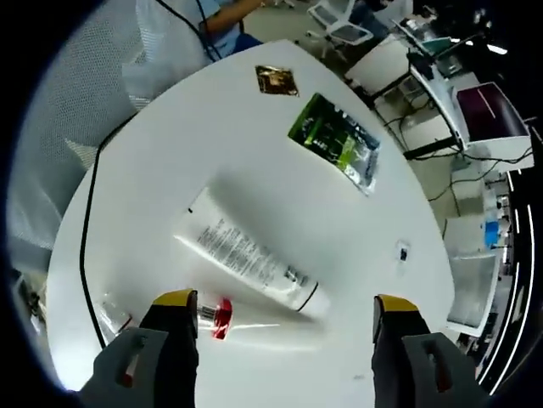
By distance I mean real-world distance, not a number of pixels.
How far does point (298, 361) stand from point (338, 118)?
37.1 cm

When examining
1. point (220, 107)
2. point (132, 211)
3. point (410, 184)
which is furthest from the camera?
point (410, 184)

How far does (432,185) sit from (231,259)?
2695 millimetres

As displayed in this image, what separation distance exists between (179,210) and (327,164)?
0.621ft

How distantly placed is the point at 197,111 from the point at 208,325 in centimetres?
23.3

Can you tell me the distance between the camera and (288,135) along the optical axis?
8.33 inches

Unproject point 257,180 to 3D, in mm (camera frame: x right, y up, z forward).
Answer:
(-27, 36, 193)

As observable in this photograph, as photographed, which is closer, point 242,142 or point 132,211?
point 132,211

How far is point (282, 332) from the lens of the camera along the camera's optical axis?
15.8 centimetres

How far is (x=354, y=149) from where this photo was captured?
0.248 metres

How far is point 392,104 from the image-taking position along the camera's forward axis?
1.524 m

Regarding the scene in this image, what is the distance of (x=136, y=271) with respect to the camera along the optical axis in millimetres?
136

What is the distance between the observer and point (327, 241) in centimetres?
21.9

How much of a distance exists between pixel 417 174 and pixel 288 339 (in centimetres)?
225.5

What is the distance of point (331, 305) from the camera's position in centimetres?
21.6

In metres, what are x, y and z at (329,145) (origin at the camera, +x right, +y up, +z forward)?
(0.065, 0.094, 0.231)

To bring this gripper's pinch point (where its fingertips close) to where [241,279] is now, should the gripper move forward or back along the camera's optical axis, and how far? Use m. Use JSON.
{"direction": "forward", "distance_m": 0.035}

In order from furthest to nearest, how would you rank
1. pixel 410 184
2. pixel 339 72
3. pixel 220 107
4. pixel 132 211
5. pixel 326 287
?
pixel 339 72 > pixel 410 184 > pixel 326 287 > pixel 220 107 > pixel 132 211

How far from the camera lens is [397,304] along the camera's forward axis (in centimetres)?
8.1

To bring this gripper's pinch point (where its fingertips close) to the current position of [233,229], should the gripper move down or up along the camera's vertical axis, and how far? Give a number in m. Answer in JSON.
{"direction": "up", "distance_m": 0.039}

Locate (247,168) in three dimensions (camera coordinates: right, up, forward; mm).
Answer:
(-39, 49, 190)

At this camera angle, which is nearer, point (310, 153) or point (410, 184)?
point (310, 153)

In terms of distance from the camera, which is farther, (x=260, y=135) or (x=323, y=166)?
(x=323, y=166)

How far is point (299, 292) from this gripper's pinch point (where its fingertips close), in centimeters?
4.8

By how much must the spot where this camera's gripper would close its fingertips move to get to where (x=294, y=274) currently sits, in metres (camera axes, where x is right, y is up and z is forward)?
(0.001, -0.006, 0.044)

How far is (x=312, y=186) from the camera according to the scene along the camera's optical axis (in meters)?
0.217

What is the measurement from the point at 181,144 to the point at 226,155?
0.179 ft
